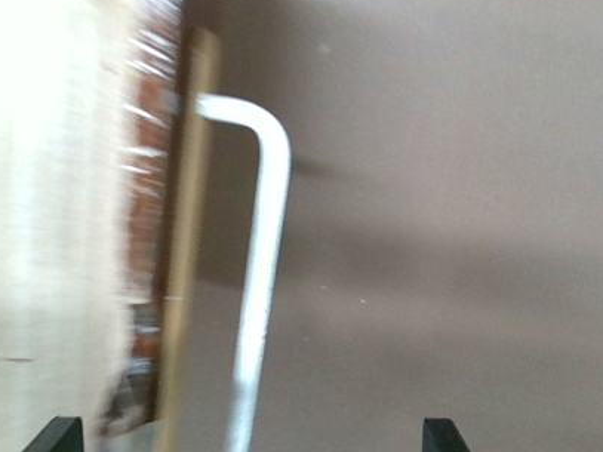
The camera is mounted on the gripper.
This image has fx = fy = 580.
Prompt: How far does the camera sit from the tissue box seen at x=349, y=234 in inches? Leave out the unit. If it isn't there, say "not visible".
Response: not visible

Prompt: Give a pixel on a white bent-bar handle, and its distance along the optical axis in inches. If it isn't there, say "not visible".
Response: x=254, y=335, 8.4 inches

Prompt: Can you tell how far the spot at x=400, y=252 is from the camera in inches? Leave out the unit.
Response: 13.6

